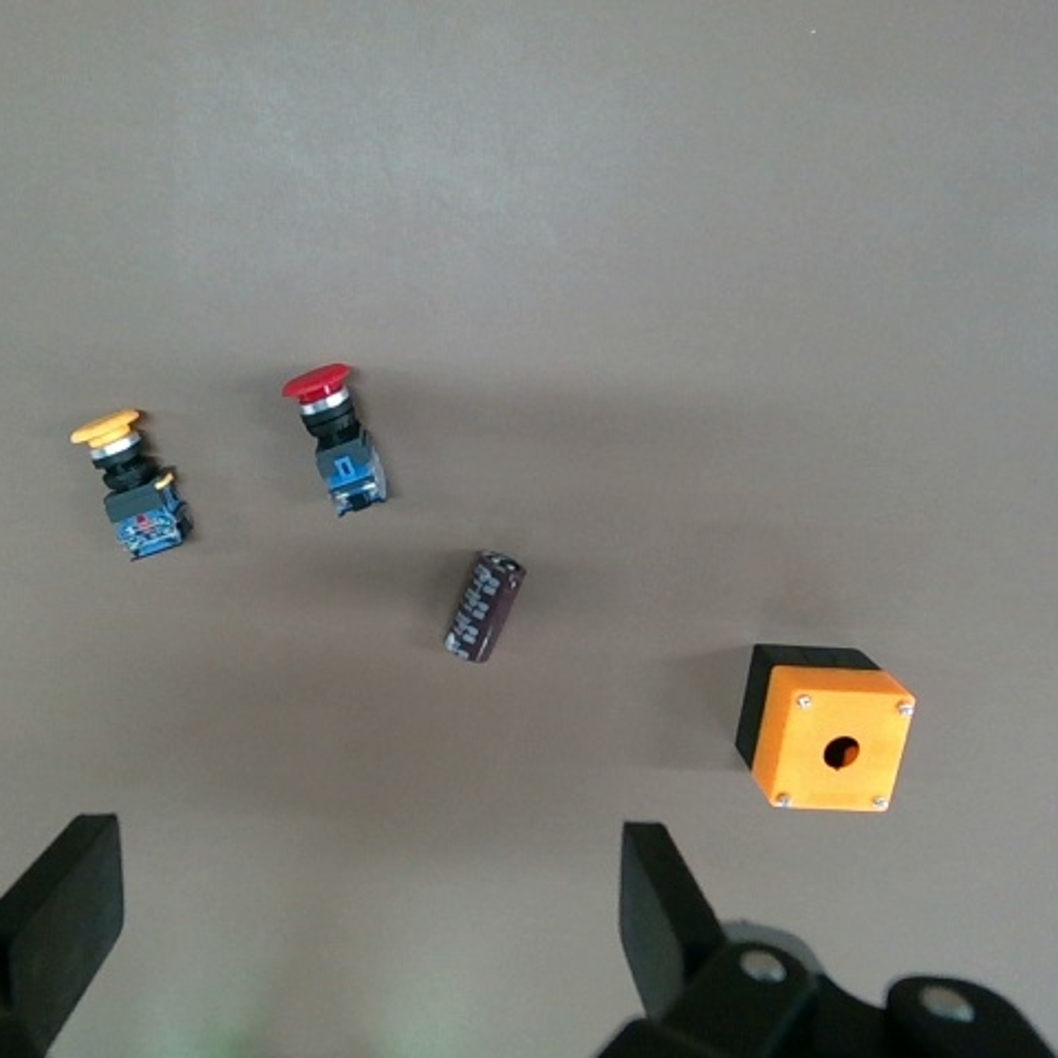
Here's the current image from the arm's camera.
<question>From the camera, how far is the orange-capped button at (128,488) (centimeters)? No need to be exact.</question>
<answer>48 cm</answer>
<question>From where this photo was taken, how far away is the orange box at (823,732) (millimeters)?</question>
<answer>487 mm</answer>
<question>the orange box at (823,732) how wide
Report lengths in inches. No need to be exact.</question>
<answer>4 in</answer>
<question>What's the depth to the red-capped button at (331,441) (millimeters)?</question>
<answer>470 mm</answer>
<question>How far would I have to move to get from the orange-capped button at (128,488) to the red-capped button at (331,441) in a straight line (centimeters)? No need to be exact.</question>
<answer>12 cm</answer>
